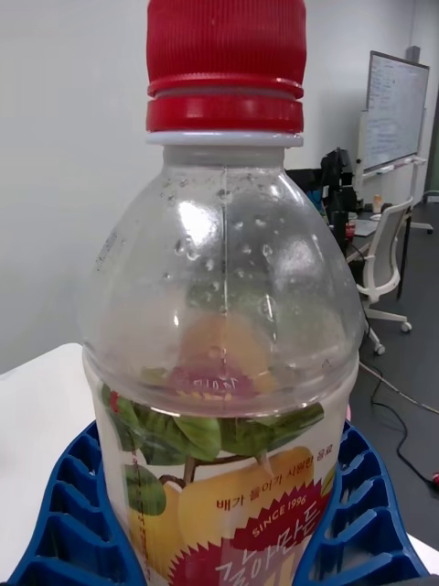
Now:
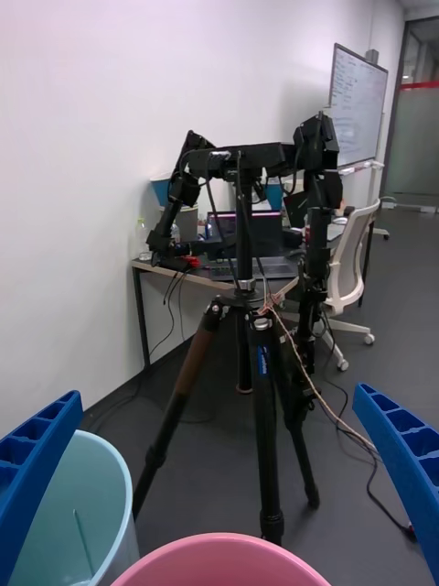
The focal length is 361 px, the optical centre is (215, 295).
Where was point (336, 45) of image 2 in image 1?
[372, 52]
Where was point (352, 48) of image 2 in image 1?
[390, 50]
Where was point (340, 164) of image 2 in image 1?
[379, 163]
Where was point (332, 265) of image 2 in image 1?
[367, 258]
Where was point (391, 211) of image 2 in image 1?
[437, 204]
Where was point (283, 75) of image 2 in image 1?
[322, 84]
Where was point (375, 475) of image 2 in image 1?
[404, 441]
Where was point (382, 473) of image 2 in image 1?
[412, 439]
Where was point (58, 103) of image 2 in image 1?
[134, 132]
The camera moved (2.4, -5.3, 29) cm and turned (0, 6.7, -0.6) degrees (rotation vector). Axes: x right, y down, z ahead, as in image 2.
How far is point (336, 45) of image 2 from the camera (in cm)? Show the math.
Same point in image 1: (372, 52)
Lens distortion: too large to triangulate
Depth by eye ≈ 261.9 cm
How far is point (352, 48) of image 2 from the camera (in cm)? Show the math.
Same point in image 1: (390, 50)
Lens distortion: too large to triangulate
Depth by eye ≈ 365.2 cm
